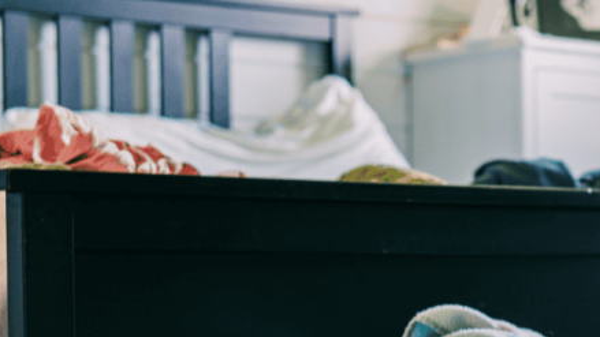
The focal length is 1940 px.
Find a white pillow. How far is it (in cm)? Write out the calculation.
Location: (264, 148)
Endpoints: (4, 124), (394, 142)
Span in pixels = √((394 − 4)² + (142 − 124)²) = 390 px
Actual span ≈ 81.3 cm
Distance = focal length × actual span ÷ span in pixels = 1940 × 81.3 ÷ 390 = 404.4 cm
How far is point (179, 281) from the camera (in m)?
2.25
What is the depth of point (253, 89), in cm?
447.5
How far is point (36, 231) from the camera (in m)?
2.14
